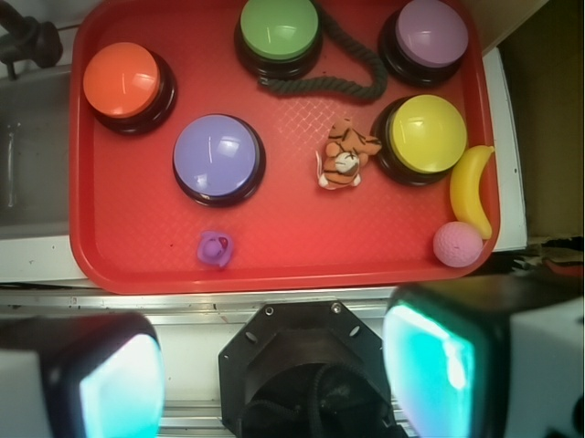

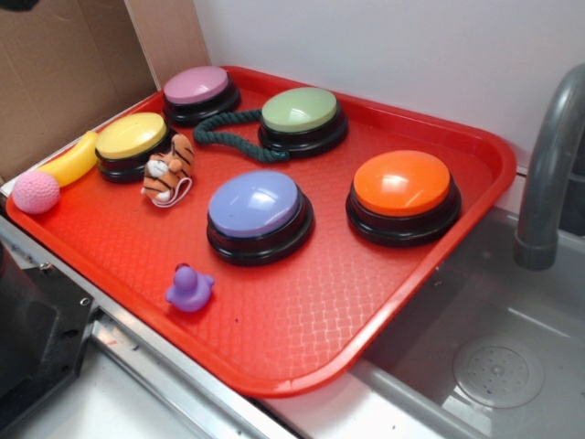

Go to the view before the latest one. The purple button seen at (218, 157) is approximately 8cm in width.
